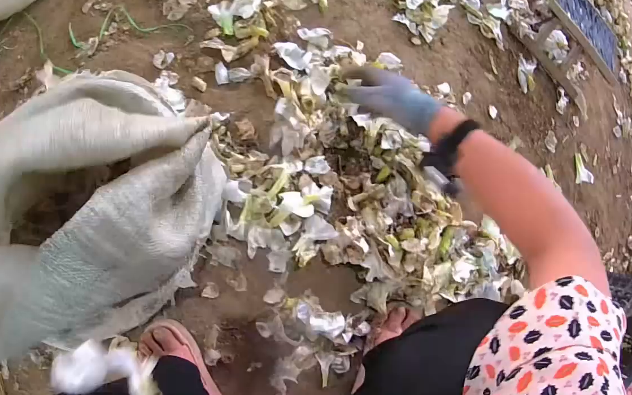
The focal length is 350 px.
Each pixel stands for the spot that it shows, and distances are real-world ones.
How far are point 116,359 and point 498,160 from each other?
0.429 m

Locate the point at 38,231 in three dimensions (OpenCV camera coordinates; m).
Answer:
(-0.365, 0.037, 0.350)

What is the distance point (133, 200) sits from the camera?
12.47 inches

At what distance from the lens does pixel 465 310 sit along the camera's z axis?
0.314 meters

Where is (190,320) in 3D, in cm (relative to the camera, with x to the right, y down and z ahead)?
(-22.2, 21.7, 56.2)

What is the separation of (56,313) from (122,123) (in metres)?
0.213

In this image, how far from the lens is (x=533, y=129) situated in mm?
761

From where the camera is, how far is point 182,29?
1.982 feet

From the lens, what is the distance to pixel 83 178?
40.9cm

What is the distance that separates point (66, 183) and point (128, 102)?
0.146m

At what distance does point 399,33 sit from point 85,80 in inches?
24.29

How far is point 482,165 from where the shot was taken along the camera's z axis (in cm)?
34.9

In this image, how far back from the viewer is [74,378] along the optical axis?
0.199 metres

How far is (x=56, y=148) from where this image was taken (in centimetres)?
26.0

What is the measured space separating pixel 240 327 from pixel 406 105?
458 mm

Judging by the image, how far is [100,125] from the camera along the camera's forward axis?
0.947 feet

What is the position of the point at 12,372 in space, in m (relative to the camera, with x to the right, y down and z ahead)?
(-0.691, 0.387, 0.485)
